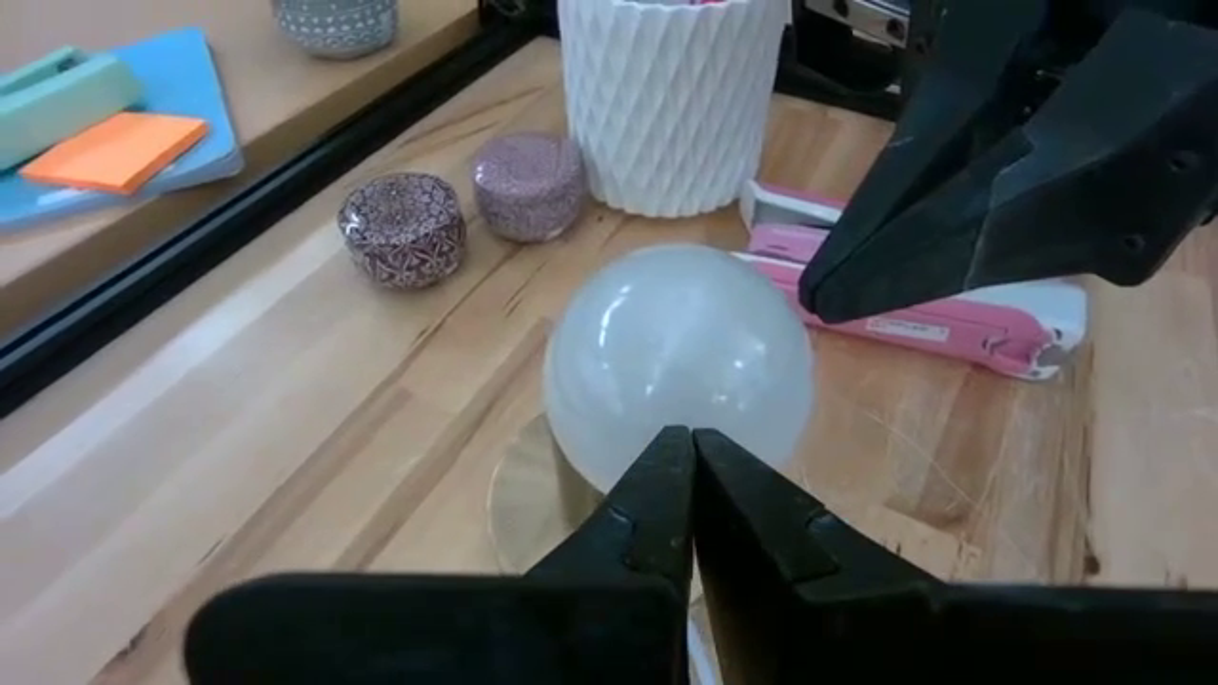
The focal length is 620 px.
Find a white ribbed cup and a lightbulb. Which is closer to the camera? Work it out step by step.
White ribbed cup: at (670, 65), depth ≈ 29.2 cm
Lightbulb: at (678, 351), depth ≈ 12.6 cm
Depths: 12.6 < 29.2
Closer: lightbulb
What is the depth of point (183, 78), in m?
0.455
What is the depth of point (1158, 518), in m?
0.247
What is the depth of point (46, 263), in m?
0.342
